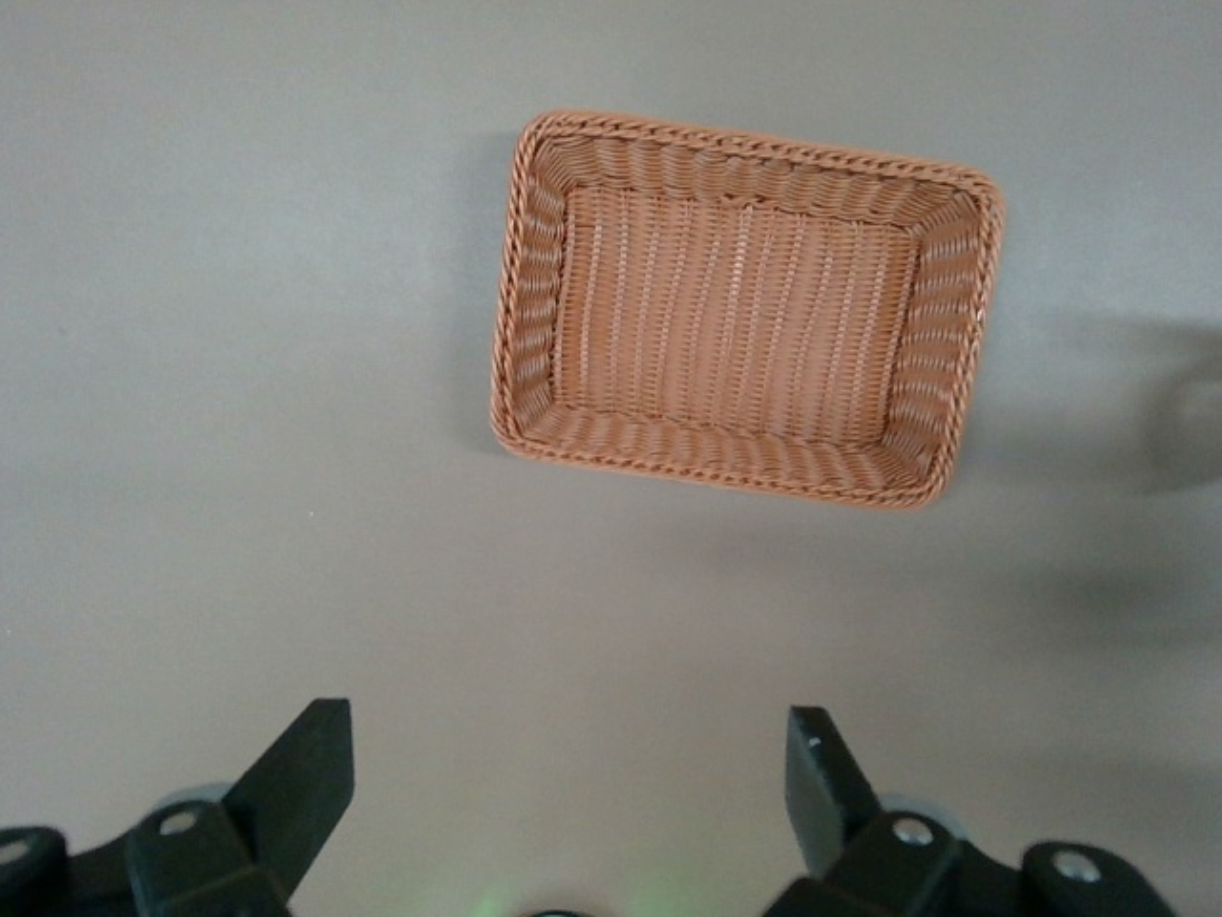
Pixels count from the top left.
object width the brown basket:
34.2cm.
